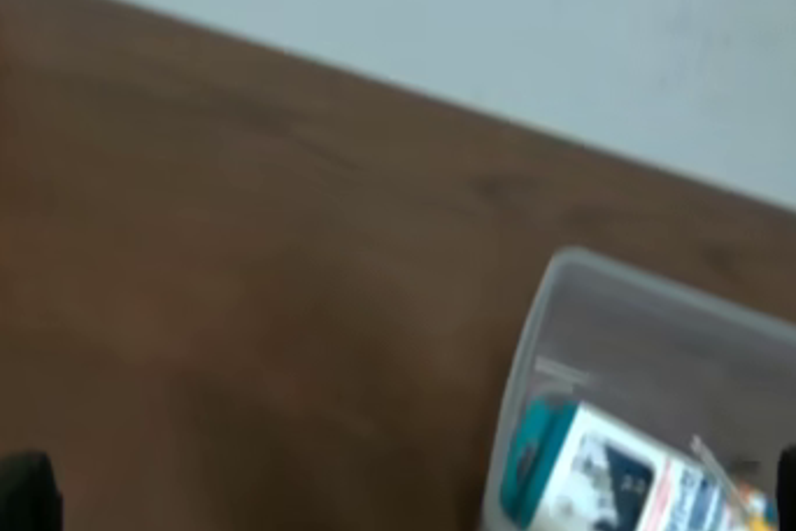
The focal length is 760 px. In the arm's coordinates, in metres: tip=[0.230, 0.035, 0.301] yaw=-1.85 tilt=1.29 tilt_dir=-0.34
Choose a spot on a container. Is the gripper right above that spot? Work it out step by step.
Container: at (641, 348)
Going straight down, the gripper lands: below the image
Error right in the image ≈ 0.183 m
Error up in the image ≈ 0.242 m
Image right, in the arm's axes = (cos(yaw), sin(yaw)) = (cos(-1.85), sin(-1.85)) = (-0.276, -0.961)
Image up, in the arm's axes = (-sin(yaw), cos(yaw)) = (0.961, -0.276)
Move = error right * image right + error up * image up = 0.183 * (-0.276, -0.961) + 0.242 * (0.961, -0.276) = (0.182, -0.243) m
Goal = tip + move = (0.230, 0.035) + (0.182, -0.243) = (0.412, -0.208) m
Distance to move = sqrt(0.182^2 + (-0.243)^2) = 0.304 m
Lined up (within 0.02 m)? 0.304 >= 0.02, so no
